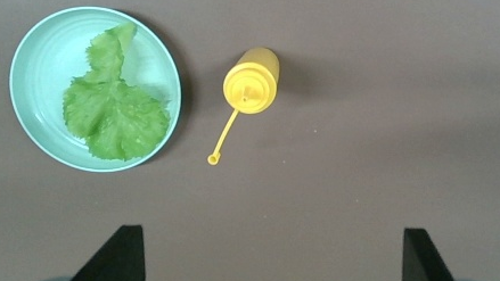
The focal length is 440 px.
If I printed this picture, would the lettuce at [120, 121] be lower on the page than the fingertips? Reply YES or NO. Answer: NO
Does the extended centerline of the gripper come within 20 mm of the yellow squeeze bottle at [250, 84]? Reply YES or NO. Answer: NO
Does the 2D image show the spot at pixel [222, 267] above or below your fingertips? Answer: Below
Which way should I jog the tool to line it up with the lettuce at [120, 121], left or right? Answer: Left
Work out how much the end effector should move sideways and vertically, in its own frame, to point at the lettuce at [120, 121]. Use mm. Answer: Left by 211 mm, down by 35 mm
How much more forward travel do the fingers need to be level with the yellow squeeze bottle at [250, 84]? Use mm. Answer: 230 mm
